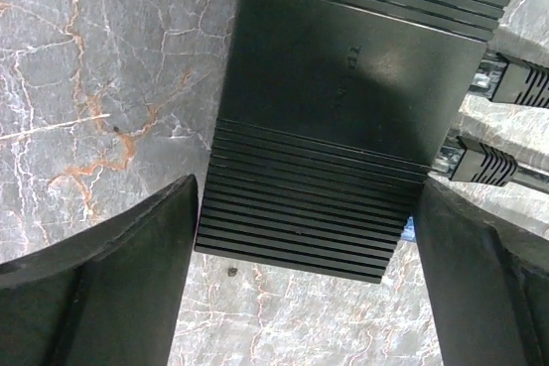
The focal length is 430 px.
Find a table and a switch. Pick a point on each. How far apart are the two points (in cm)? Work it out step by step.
Table: at (32, 39), depth ≈ 13.5 cm
Switch: at (340, 78), depth ≈ 11.5 cm
Gap across the image ≈ 9.7 cm
Depth gap = 13.5 - 11.5 = 2.0 cm
Straight-line distance = √(gap across the image² + depth gap²) = √(9.7² + 2.0²) = 9.9 cm
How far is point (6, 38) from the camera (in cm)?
13.4
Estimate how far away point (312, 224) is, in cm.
13.6
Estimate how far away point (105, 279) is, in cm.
8.0
